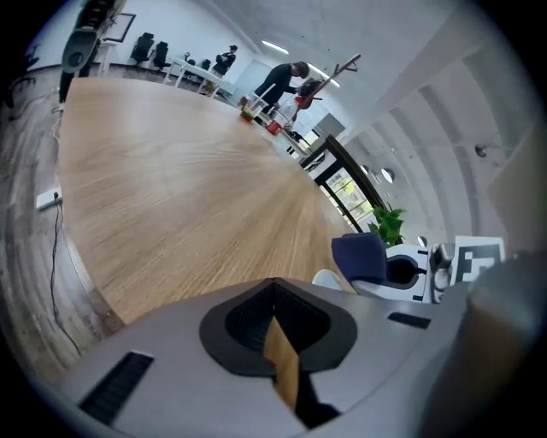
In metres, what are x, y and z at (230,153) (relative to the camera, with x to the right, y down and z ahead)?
(-0.078, -0.119, 0.224)

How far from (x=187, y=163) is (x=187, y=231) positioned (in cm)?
9.4

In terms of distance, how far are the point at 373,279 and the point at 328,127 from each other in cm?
540.1

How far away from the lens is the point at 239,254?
12.3 cm

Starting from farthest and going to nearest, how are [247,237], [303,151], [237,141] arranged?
[303,151]
[237,141]
[247,237]

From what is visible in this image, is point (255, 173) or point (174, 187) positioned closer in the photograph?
point (174, 187)

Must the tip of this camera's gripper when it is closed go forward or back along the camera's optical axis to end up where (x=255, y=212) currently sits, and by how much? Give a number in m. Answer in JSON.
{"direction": "forward", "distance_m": 0.068}

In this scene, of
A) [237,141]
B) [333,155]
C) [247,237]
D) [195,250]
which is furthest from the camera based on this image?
[333,155]

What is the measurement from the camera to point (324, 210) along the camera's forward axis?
0.468m

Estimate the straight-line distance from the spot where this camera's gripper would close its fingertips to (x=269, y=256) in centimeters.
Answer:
4.1

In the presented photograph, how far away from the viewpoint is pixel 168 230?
87 mm

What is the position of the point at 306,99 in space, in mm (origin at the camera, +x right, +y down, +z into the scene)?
(252, -857, 739)

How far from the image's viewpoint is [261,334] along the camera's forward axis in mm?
74

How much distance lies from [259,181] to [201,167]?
110 mm

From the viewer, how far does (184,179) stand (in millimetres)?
123

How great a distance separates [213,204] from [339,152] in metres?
0.818

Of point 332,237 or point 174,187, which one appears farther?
point 332,237

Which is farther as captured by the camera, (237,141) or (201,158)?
(237,141)

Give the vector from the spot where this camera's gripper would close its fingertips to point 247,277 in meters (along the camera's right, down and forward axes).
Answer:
(-0.031, 0.004, 0.003)

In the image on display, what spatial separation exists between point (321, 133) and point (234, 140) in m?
5.164

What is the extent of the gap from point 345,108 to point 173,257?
574.7cm

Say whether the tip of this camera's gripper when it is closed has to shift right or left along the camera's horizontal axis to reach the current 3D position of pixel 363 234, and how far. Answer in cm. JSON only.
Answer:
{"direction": "right", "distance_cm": 10.2}

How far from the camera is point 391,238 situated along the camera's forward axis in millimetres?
449

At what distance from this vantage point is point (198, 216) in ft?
0.373

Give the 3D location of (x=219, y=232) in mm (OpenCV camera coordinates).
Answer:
(-51, 15, 121)

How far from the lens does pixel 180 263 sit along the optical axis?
0.081 m

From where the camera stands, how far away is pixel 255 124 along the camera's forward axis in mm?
572
